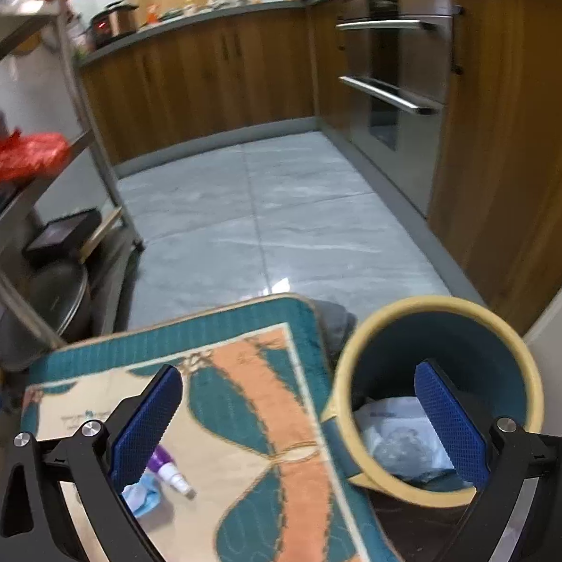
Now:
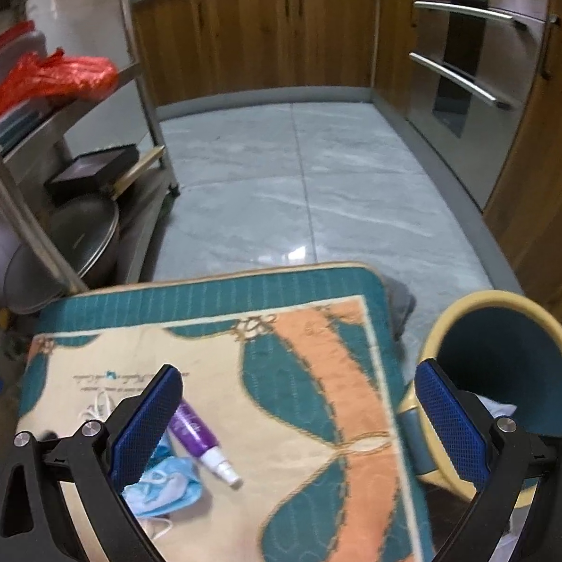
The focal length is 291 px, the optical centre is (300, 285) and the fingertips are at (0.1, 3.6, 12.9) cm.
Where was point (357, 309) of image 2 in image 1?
[281, 335]
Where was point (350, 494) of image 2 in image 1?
[287, 499]
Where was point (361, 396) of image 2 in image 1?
[289, 412]
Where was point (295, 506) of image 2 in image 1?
[241, 512]
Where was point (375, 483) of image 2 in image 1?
[309, 488]
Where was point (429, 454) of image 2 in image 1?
[352, 459]
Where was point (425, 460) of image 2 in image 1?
[350, 465]
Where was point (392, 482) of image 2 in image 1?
[325, 486]
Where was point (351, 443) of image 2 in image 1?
[283, 454]
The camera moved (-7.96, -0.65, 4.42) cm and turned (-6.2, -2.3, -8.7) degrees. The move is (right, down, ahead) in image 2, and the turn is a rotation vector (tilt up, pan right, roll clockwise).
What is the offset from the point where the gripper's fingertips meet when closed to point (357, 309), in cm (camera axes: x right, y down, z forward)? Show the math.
Same point in image 1: (281, 335)
Lens distortion: small
Corrected for the turn = (281, 335) rotated by (6.2, 2.3, 8.7) degrees = (288, 301)
Disparity in x = 288 - 357 = -69 px
Pixels from centre = 288 - 300 = -12 px
Depth = (focal length · move right - pixels from centre · move ahead) / disparity = (291 · (-7.96) - (-12) · 4.42) / (-69) = (-2316.36 - (-53.04)) / (-69) = -2263.32 / (-69) = 32.8 cm
Right of the camera = (x - centre x) · depth / focal length = (357 - 300) · 32.8 / 291 = 6.4 cm
Down from the camera = (y - centre y) · depth / focal length = (309 - 285) · 32.8 / 291 = 2.7 cm
Offset = (right, down, depth) - fingertips = (6.4, 2.7, 32.8) - (0.1, 3.6, 12.9) = (6.3, -0.9, 19.9) cm
If I closed now, would that point be between the fingertips? no
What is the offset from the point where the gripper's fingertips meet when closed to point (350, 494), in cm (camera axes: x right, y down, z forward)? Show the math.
Same point in image 1: (287, 499)
Lens distortion: too large to triangulate
Estimated depth ≈ 21.4 cm
Right of the camera ≈ 4.6 cm
Down from the camera ≈ 19.2 cm
Offset = (right, down, depth) - fingertips = (4.6, 19.2, 21.4) - (0.1, 3.6, 12.9) = (4.5, 15.6, 8.5) cm
If I closed now, would that point be between the fingertips? no
